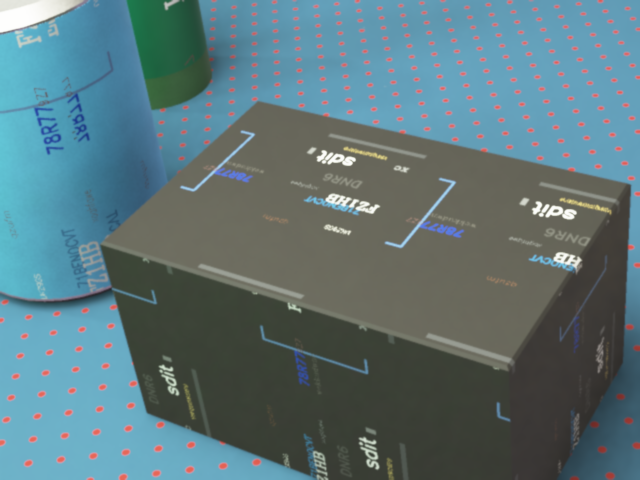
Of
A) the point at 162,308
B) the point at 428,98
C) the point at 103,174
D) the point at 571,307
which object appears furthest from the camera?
the point at 428,98

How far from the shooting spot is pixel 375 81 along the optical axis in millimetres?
527

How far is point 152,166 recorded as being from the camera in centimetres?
42.7

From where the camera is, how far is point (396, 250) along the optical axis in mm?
324

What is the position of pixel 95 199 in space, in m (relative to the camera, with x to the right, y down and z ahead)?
(-0.073, -0.013, 0.408)

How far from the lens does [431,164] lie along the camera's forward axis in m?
0.35

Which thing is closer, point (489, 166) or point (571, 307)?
point (571, 307)

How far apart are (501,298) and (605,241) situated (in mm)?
41

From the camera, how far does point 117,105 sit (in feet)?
1.31

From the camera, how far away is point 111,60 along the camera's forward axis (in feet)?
1.29

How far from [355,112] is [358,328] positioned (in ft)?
0.71

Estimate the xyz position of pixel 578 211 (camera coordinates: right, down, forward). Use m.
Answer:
(0.068, -0.008, 0.329)

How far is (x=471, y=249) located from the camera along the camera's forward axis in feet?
1.05

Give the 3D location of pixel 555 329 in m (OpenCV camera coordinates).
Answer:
(0.058, 0.022, 0.309)

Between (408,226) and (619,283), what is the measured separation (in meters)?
0.07

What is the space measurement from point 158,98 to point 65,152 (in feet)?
0.45

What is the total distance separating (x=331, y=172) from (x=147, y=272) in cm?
6.0

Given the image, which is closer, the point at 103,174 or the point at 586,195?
the point at 586,195

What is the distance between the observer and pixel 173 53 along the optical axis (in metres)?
0.52

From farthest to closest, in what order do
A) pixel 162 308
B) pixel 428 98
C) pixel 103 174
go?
pixel 428 98 > pixel 103 174 > pixel 162 308

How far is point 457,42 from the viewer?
1.789 feet

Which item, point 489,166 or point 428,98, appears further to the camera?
point 428,98

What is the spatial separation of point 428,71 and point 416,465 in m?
0.24
